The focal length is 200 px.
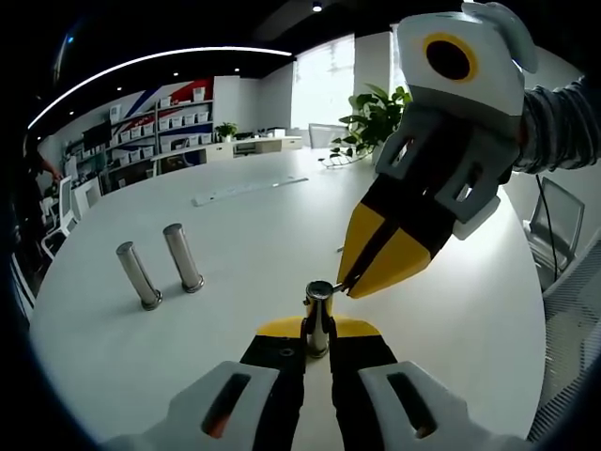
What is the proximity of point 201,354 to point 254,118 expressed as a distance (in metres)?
5.825

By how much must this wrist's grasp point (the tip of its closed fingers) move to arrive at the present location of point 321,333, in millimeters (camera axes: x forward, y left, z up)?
(-12, -1, 0)

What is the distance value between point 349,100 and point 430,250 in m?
0.861

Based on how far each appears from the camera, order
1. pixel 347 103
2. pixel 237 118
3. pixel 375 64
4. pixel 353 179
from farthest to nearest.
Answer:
pixel 237 118 > pixel 347 103 > pixel 375 64 > pixel 353 179

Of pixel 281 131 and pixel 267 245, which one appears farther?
pixel 281 131

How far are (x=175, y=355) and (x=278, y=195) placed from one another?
343 mm

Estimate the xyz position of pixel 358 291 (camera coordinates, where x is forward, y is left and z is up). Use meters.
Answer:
(0.100, -0.024, -0.033)

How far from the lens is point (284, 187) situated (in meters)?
0.456

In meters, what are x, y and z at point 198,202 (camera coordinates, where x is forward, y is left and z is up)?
(0.364, 0.240, 0.057)

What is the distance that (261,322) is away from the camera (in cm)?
14.3

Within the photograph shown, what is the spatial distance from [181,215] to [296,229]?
0.739 ft

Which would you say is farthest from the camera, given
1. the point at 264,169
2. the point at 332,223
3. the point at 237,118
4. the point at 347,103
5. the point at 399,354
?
the point at 237,118

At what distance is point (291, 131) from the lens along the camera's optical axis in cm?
402.8

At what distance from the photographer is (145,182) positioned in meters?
0.600

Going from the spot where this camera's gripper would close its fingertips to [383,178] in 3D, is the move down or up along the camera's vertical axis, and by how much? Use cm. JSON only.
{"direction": "up", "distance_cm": 9.0}

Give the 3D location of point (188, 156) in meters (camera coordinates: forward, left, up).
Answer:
(3.516, 2.740, 1.606)

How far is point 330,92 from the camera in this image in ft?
9.695

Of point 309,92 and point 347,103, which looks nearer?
point 347,103

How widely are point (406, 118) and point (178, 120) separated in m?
5.329

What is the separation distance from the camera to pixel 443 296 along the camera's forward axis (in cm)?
16.4

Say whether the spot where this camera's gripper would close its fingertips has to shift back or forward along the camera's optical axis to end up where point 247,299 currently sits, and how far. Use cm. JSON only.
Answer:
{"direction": "forward", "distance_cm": 4.8}

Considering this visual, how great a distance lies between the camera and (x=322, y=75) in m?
2.926

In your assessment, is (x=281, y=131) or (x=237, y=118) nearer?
(x=281, y=131)

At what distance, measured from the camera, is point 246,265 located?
20.4 centimetres

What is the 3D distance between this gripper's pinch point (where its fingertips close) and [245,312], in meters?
0.070

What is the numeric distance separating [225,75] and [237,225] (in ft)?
18.925

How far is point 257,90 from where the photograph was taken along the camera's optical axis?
4.434 m
